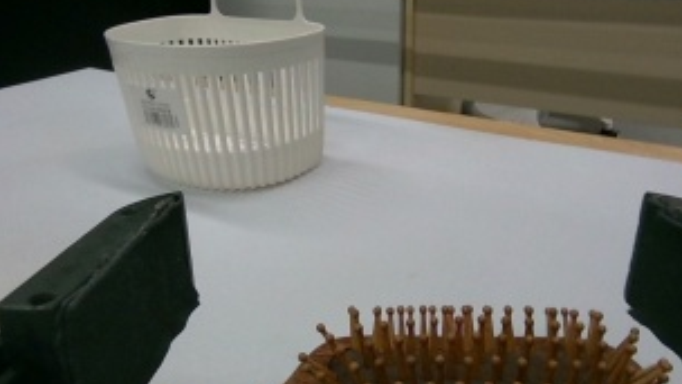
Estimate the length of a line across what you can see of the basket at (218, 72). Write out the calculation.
Physical size ≈ 14.0 cm
Opposite edges: (124, 102), (322, 44)
Size in the image = √((322 − 124)² + (102 − 44)²) = 206 px
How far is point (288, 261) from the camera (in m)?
0.262
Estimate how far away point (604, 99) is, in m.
1.339
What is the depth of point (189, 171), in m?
0.329
